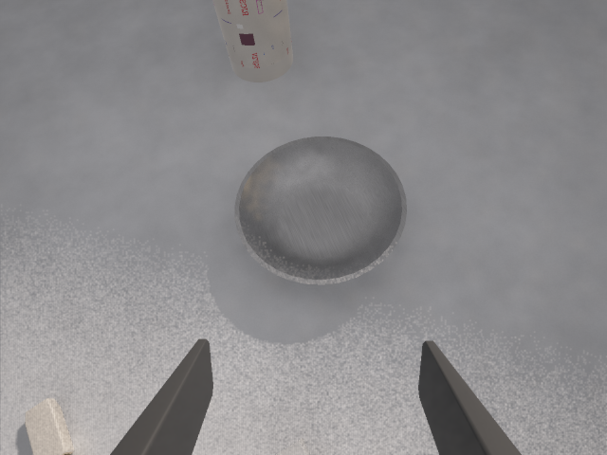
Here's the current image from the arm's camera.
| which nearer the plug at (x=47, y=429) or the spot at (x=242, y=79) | plug at (x=47, y=429) |
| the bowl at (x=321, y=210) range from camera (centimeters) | 25.7 |
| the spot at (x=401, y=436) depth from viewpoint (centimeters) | 19.4 |
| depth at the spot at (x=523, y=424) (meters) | 0.193 |
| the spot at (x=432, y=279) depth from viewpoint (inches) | 9.1 |
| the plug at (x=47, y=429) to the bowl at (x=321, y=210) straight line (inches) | 8.0 |
